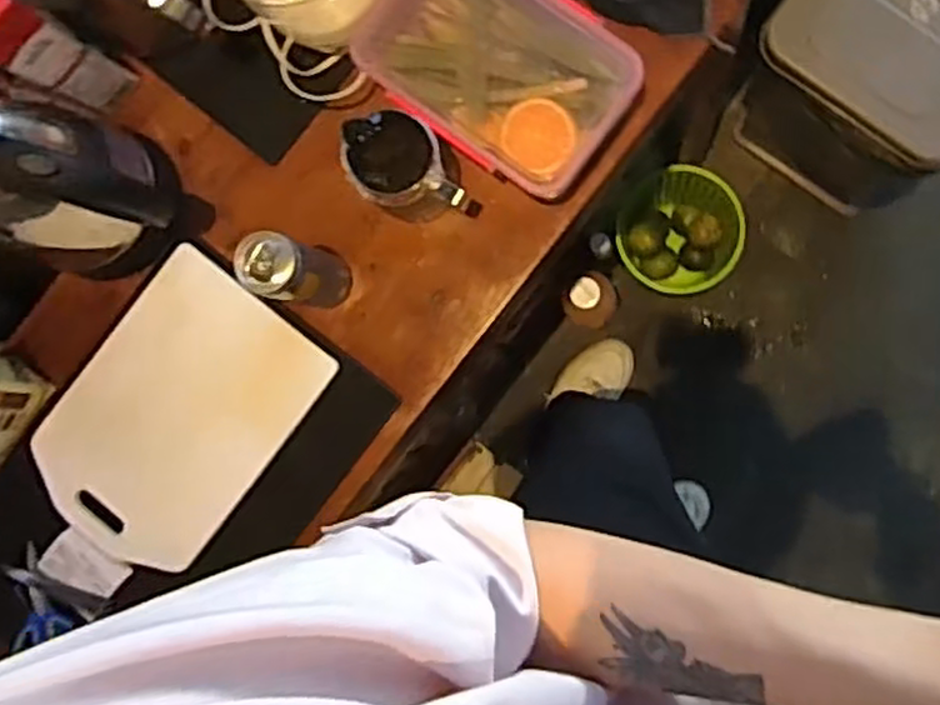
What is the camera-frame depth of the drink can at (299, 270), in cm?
79.9
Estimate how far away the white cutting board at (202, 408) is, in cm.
86.8
